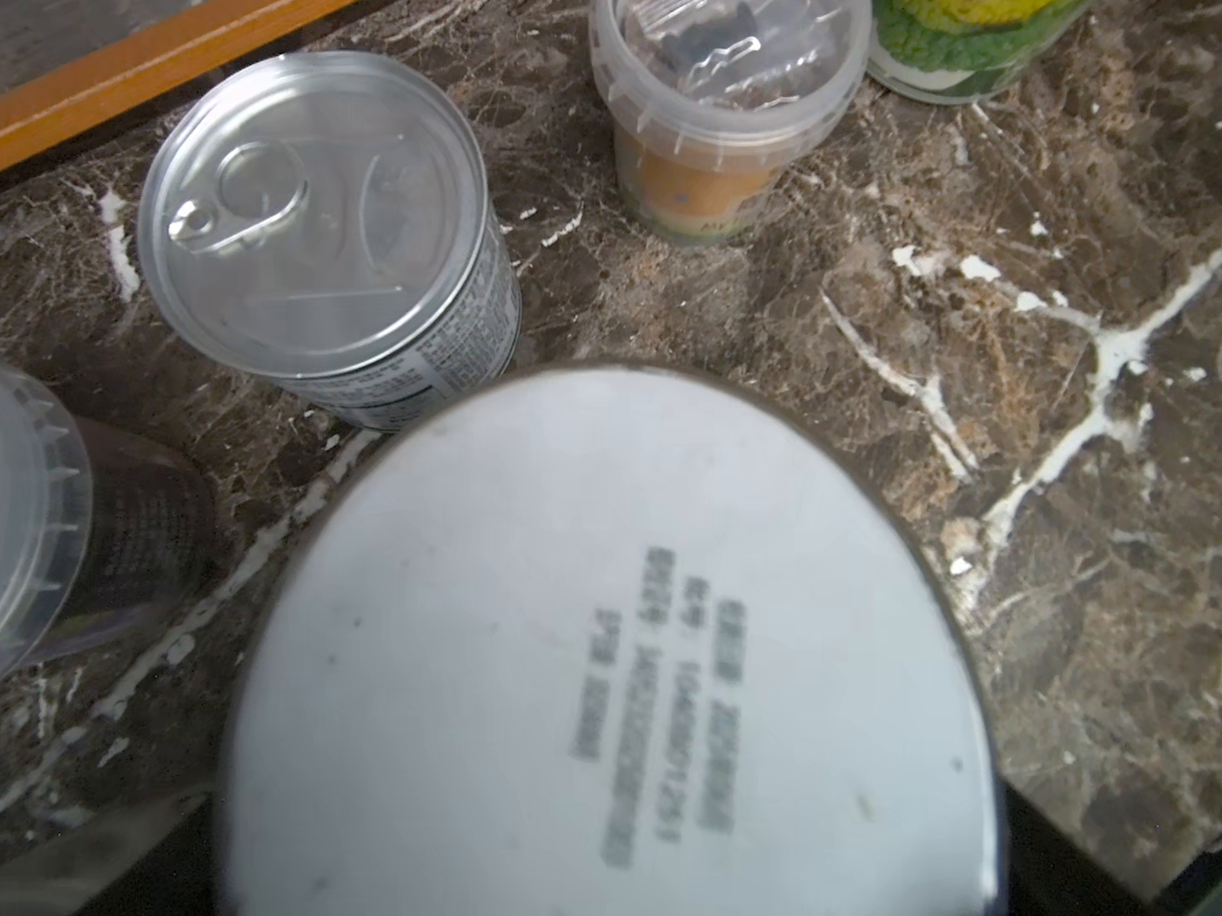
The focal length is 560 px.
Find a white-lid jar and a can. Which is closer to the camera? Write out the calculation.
White-lid jar: at (612, 651), depth ≈ 6.0 cm
Can: at (318, 233), depth ≈ 12.6 cm
Compare the depths: 6.0 < 12.6
Answer: white-lid jar
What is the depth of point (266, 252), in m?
0.12
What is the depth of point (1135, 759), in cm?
16.0
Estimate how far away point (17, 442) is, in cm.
10.7
